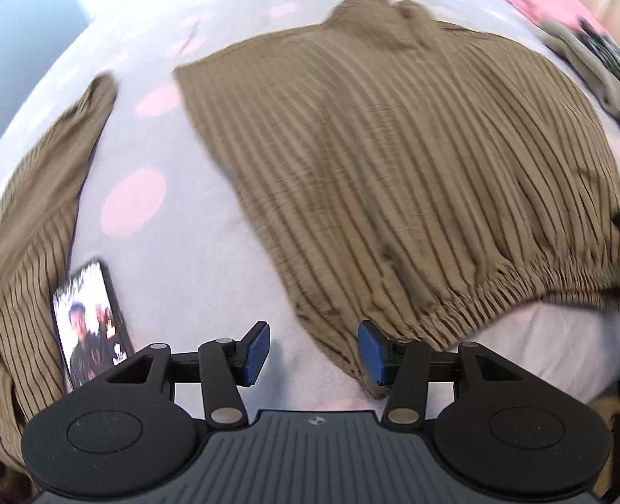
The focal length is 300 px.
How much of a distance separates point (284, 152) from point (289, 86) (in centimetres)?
9.1

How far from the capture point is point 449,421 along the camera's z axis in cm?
5.3

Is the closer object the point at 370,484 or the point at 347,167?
the point at 370,484

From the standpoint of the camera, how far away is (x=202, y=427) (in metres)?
0.058

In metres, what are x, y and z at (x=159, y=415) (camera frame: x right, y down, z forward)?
(-0.034, 0.036, 0.055)

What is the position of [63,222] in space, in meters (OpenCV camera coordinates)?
(-0.231, -0.029, 0.212)

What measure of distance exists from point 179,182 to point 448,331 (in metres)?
0.227

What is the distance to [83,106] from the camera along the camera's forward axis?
0.254m

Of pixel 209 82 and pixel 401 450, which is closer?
pixel 401 450

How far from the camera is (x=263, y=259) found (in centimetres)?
20.2

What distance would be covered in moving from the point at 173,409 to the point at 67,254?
9.43 inches

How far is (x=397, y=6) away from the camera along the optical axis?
0.333 meters

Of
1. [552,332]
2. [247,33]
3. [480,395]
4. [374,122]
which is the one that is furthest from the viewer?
[247,33]

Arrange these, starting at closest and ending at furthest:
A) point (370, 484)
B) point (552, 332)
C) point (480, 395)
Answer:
point (370, 484)
point (480, 395)
point (552, 332)

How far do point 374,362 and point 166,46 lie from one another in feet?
1.558

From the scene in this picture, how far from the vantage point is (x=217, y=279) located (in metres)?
0.197

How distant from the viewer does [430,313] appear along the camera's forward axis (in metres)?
0.178

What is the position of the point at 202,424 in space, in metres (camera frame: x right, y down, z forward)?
(-0.026, 0.040, 0.059)

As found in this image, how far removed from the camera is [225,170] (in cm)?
22.8

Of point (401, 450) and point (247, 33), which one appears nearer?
point (401, 450)

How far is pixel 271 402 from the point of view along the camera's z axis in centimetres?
16.5

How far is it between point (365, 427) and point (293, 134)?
0.224m

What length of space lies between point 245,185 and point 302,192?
0.145 ft
